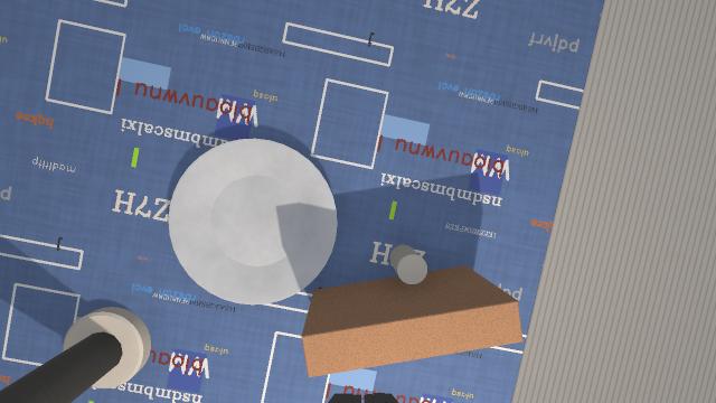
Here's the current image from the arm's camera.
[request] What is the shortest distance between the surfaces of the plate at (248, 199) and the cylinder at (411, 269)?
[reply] 2.7 inches
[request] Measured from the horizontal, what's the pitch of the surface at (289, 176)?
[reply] 23°
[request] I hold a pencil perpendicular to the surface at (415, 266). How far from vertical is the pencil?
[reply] 0°
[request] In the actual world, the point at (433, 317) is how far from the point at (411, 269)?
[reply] 3.1 inches
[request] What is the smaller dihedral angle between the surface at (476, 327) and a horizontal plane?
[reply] 0°
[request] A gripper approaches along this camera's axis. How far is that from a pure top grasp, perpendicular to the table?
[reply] 4°
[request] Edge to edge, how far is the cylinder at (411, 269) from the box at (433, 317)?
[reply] 0.2 inches
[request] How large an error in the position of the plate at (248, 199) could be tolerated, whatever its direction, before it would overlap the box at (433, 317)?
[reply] 0.5 inches
